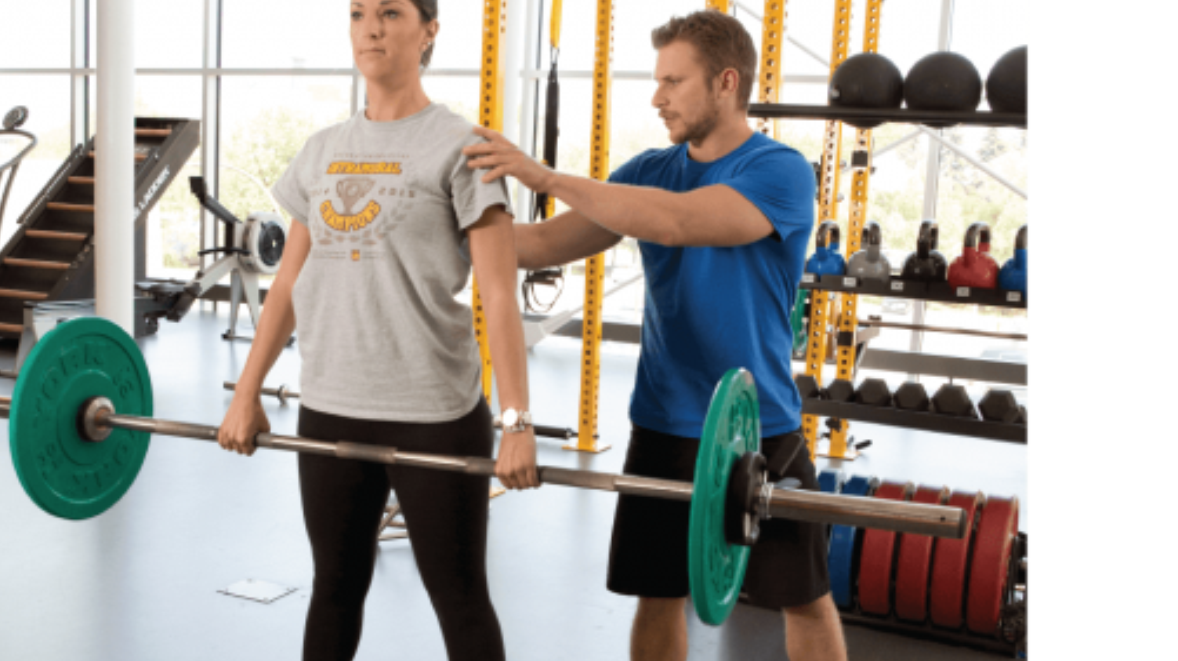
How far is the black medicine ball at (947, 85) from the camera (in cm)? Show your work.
Endpoints: (902, 84), (983, 84)
True size ≈ 20.2 cm
Apparent size = 983 - 902 = 81 px
Focal length ≈ 1270 px
Distance = focal length * true size / apparent size = 1270 * 20.2 / 81 = 316.7 cm
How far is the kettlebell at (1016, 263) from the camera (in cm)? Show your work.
Endpoints: (1023, 224), (1022, 297)
True size ≈ 19.2 cm
Apparent size = sqrt((1023 - 1022)^2 + (297 - 224)^2) = 73 px
Distance = focal length * true size / apparent size = 1270 * 19.2 / 73 = 334.0 cm
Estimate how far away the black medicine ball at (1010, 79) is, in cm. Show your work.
Endpoints: (1018, 45), (1018, 114)
True size ≈ 16.9 cm
Apparent size = 114 - 45 = 69 px
Distance = focal length * true size / apparent size = 1270 * 16.9 / 69 = 311.1 cm
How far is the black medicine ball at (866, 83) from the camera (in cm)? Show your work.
Endpoints: (830, 82), (903, 82)
True size ≈ 19.0 cm
Apparent size = 903 - 830 = 73 px
Distance = focal length * true size / apparent size = 1270 * 19.0 / 73 = 330.5 cm
